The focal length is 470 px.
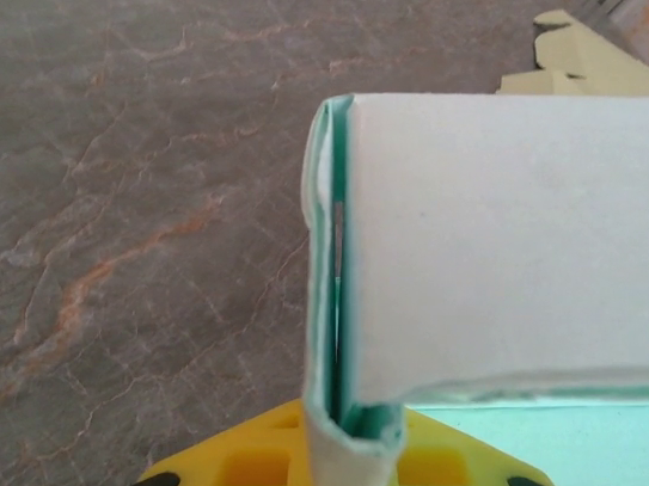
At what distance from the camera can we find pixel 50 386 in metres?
0.164

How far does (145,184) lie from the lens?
216 millimetres

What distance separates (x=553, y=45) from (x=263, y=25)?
0.992 feet

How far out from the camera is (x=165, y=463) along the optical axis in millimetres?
67

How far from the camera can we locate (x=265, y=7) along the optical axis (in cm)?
31.3

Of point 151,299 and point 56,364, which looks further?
point 151,299

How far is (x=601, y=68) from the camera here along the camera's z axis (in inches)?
17.21

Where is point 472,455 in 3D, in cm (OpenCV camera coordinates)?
(2.2, 3.1, 6.7)

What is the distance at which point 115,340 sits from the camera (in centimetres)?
17.9

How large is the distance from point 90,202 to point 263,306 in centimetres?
8.6

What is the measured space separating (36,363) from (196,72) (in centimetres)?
16.9

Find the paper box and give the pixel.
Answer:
(521, 237)

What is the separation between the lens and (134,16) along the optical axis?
0.859 ft

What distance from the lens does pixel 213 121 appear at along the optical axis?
0.816 ft

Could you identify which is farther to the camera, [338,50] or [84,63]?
[338,50]

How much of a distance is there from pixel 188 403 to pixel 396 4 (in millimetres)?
346

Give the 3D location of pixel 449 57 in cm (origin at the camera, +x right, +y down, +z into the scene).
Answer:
(10.1, -14.9, 37.7)

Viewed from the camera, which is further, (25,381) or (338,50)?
(338,50)
